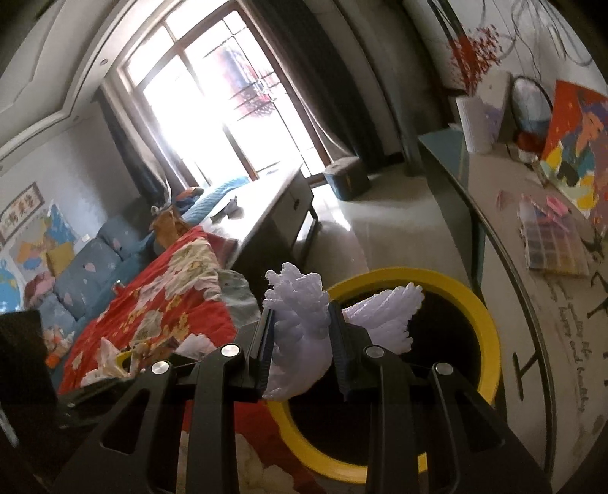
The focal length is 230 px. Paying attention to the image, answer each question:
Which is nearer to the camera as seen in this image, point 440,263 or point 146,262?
point 440,263

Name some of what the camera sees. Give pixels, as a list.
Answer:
- long desk (510, 237)

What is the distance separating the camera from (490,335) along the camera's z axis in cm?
16.9

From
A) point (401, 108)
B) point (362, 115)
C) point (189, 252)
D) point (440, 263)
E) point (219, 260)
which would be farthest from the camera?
point (362, 115)

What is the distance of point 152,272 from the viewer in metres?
0.631

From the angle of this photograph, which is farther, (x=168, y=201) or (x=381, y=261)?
(x=168, y=201)

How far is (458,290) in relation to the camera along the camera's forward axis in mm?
230

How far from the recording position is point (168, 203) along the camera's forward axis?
2.358 meters

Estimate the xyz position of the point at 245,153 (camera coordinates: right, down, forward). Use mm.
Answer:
(-611, -1025, 2303)

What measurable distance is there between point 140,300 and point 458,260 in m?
1.150

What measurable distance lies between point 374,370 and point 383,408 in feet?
0.061

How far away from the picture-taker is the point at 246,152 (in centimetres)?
233.0

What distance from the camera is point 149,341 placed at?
322 mm

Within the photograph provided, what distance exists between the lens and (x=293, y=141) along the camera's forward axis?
2159mm

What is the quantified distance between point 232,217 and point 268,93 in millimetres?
1508

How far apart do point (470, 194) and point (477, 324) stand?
1.380ft

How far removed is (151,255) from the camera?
1.969 metres

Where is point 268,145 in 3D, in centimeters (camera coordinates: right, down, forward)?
(-35.3, -108.2, 225.3)
